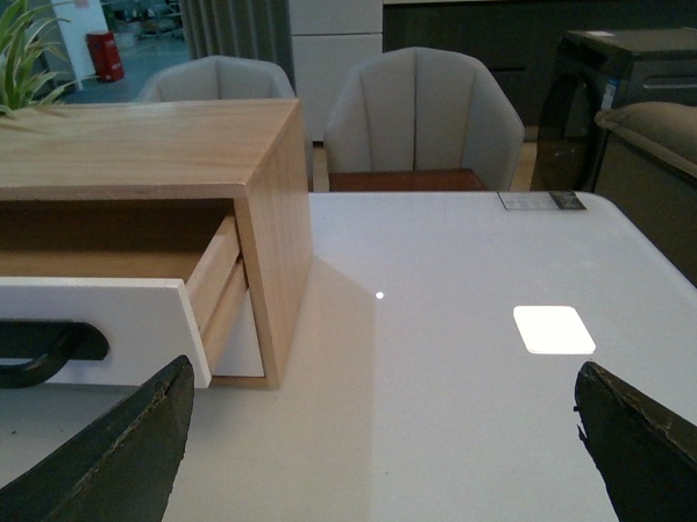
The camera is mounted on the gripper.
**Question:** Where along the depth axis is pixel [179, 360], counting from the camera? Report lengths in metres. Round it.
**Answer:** 0.09

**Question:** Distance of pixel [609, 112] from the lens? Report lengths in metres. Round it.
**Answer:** 1.59

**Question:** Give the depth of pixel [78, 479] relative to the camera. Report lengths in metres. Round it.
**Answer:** 0.06

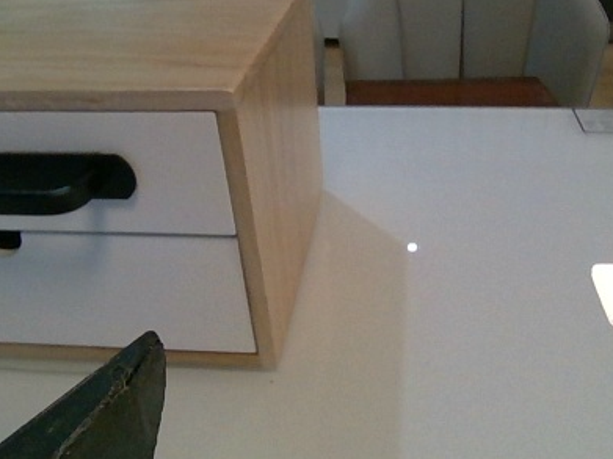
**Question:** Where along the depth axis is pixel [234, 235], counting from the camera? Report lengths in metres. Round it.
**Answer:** 0.39

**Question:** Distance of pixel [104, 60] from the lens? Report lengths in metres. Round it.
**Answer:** 0.39

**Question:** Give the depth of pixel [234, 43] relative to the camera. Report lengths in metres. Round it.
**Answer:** 0.40

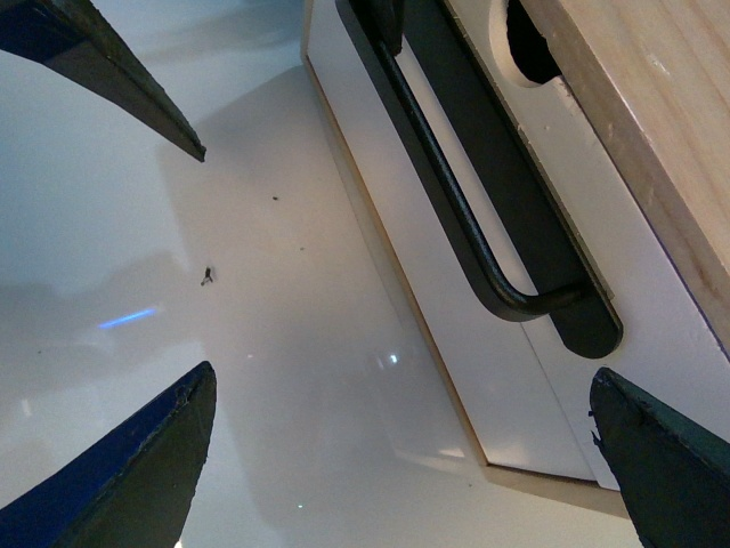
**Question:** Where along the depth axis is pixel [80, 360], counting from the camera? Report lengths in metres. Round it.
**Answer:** 0.27

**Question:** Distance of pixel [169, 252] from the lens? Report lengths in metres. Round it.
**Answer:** 0.30

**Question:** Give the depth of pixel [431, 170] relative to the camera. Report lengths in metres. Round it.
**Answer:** 0.16

